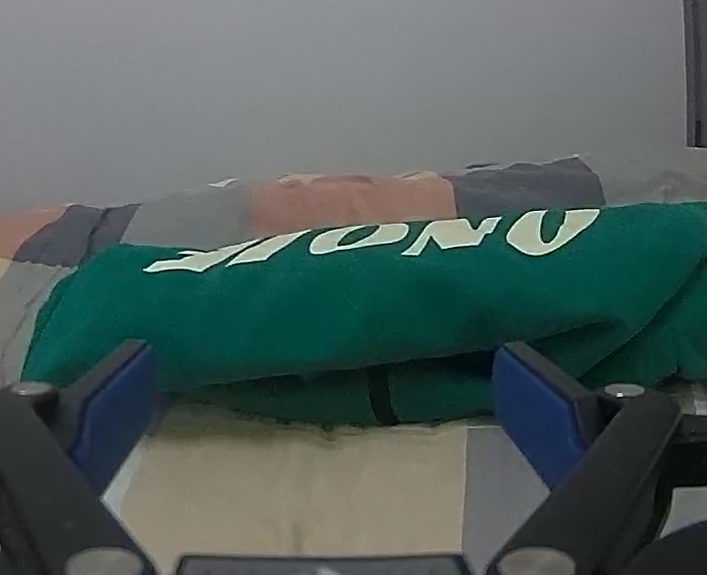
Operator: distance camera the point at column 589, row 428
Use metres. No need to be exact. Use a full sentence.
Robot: From where the picture was taken, the point at column 589, row 428 is about 0.1m away.
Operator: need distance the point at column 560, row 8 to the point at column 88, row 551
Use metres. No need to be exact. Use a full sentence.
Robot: Between the point at column 560, row 8 and the point at column 88, row 551, the distance is 1.7m.
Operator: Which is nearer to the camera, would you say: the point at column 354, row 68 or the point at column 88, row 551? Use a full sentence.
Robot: Of the point at column 354, row 68 and the point at column 88, row 551, the shallower in depth is the point at column 88, row 551.
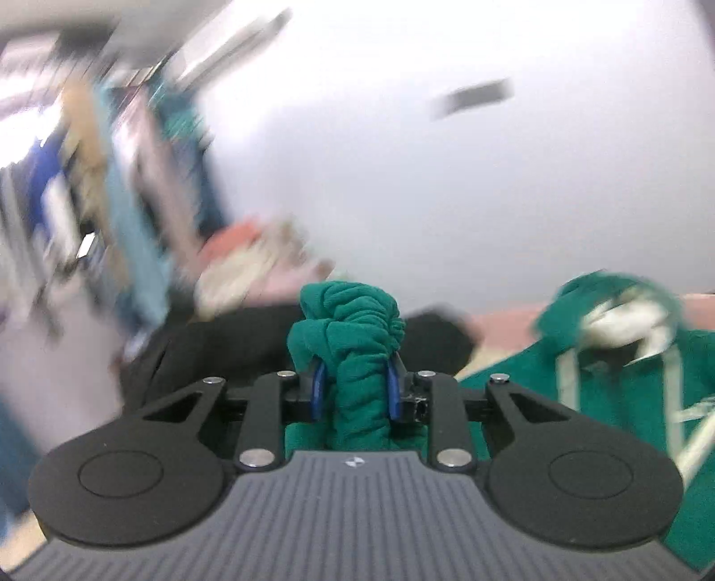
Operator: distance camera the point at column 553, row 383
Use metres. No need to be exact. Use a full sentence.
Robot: From where the picture was taken, the point at column 553, row 383 is about 0.4m away.
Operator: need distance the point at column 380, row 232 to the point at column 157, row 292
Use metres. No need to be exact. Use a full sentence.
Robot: Between the point at column 380, row 232 and the point at column 157, row 292, the distance is 1.1m.
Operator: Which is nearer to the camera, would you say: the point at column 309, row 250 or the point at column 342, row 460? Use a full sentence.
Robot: Of the point at column 309, row 250 and the point at column 342, row 460, the shallower in depth is the point at column 342, row 460.
